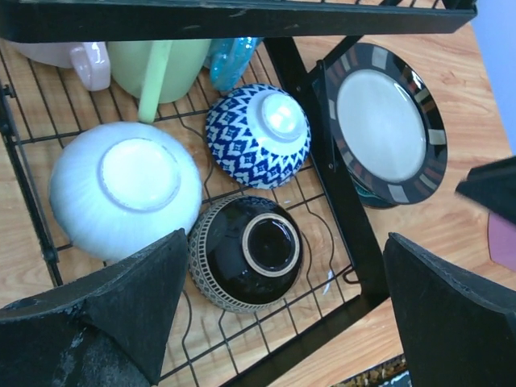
Q: If the camera were rotated 180 degrees about its viewing axis, would the green mug seen at (x=156, y=64) appear to the right of the gripper?
A: yes
Q: Suppose the pink mug seen at (x=82, y=56) gets bumped leftward in the photo. Does that move it toward the centre?
A: no
Q: If the camera were level and pointing due north, would the pink mug seen at (x=82, y=56) be toward the east or west?
A: west
